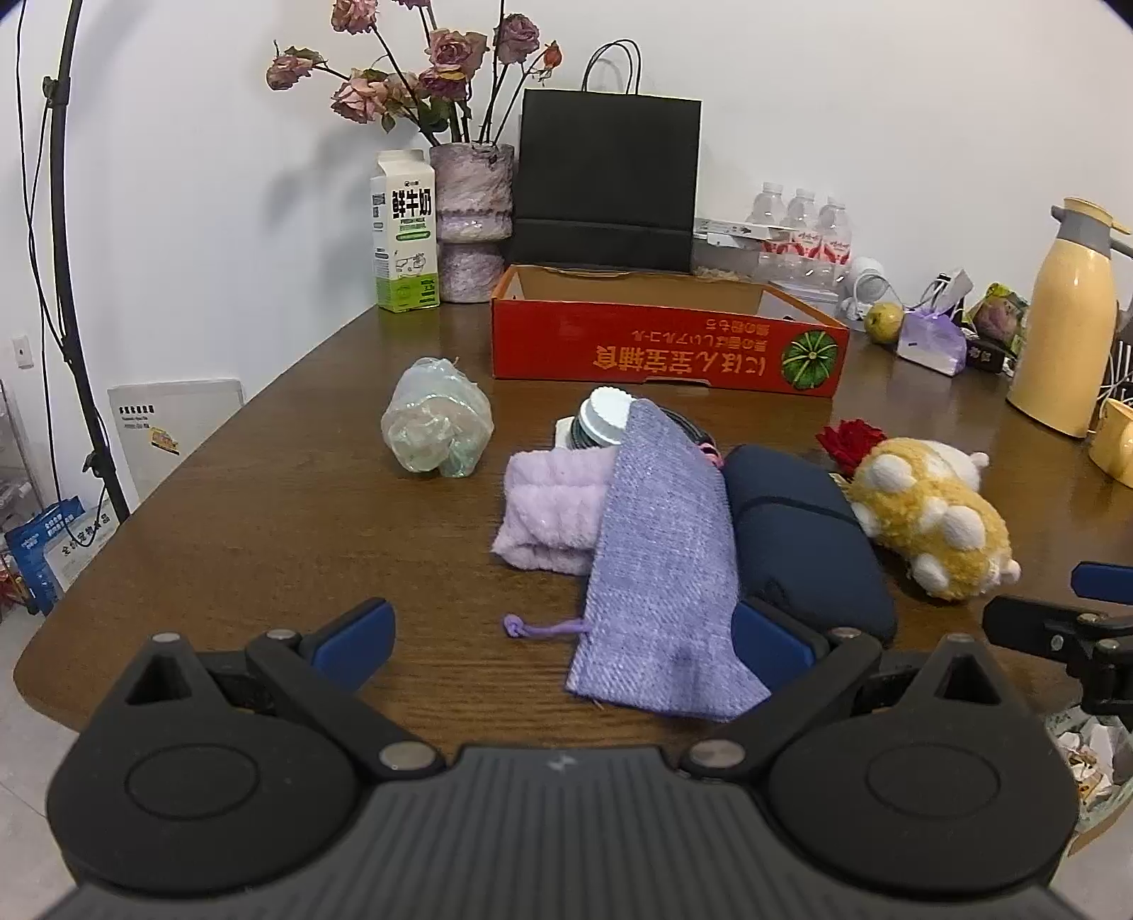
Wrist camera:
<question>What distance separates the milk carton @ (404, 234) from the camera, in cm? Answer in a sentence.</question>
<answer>In this image, the depth of the milk carton @ (404, 234) is roughly 64.9 cm.</answer>
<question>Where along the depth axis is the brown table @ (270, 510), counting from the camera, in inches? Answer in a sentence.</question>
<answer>The brown table @ (270, 510) sits 10.6 in from the camera.</answer>
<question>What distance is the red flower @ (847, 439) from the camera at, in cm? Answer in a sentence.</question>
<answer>The camera is separated from the red flower @ (847, 439) by 31.6 cm.</answer>
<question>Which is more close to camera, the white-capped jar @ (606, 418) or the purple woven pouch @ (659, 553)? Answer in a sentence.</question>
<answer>Of the white-capped jar @ (606, 418) and the purple woven pouch @ (659, 553), the lower depth value goes to the purple woven pouch.</answer>
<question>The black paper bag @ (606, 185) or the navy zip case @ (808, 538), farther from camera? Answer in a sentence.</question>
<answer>Out of the black paper bag @ (606, 185) and the navy zip case @ (808, 538), the one further from the camera is the black paper bag.</answer>
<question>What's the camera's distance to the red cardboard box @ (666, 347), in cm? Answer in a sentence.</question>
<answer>The distance between the lens and the red cardboard box @ (666, 347) is 43.9 cm.</answer>
